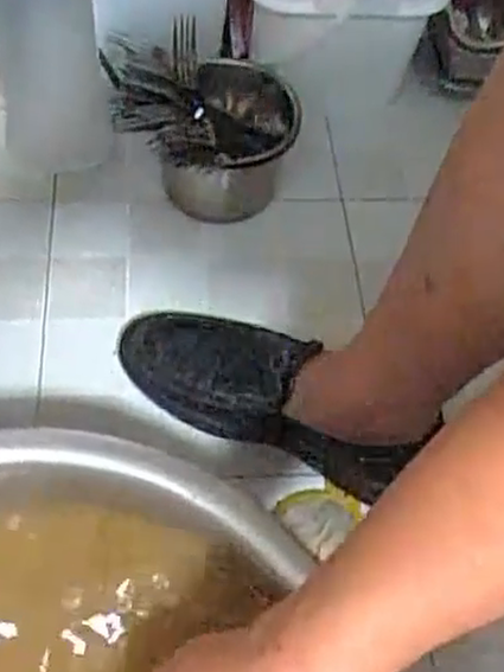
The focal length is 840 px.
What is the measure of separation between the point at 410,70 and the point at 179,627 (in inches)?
26.81

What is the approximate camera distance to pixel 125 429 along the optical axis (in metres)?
0.735

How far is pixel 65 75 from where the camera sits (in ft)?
3.224

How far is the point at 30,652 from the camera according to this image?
53.1 centimetres

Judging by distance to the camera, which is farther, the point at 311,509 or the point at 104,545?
the point at 311,509

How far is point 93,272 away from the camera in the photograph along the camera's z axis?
819 millimetres

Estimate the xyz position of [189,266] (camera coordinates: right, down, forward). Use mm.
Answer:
(-63, -71, 836)

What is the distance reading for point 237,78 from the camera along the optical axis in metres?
0.844

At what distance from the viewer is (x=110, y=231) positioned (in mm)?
839

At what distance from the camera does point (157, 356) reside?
2.412 ft

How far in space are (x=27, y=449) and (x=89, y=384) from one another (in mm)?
184

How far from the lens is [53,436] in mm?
565

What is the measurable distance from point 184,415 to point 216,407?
29mm

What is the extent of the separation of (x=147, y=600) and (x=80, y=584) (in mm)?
44

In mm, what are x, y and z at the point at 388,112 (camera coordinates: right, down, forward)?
(168, -278, 1034)

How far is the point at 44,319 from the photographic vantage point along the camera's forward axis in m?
0.792

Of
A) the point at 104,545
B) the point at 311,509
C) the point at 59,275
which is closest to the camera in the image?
the point at 104,545

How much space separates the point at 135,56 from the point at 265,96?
0.531 feet

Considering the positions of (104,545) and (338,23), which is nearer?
(104,545)

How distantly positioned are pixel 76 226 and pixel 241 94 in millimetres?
220

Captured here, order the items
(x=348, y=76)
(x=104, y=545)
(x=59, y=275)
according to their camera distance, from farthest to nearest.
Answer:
(x=348, y=76) > (x=59, y=275) > (x=104, y=545)

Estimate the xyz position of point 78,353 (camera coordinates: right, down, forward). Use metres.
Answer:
(-0.156, 0.015, 0.752)

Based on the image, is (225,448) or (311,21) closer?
(225,448)
